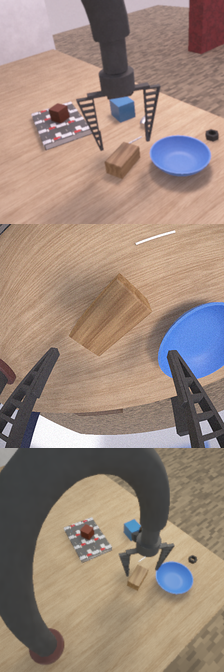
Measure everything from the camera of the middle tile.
Compute the depth of the block at x=110, y=316 in camera coordinates. Report lengths in centimetres. Reply in plain English.
That's 10.6 centimetres.
Compute the depth of the point at x=175, y=285 in camera coordinates. Report lengths in centimetres. Reply in plain English.
That's 11.3 centimetres.
Compute the depth of the point at x=60, y=288 in camera coordinates. Report lengths in centimetres. Reply in plain English.
That's 12.7 centimetres.
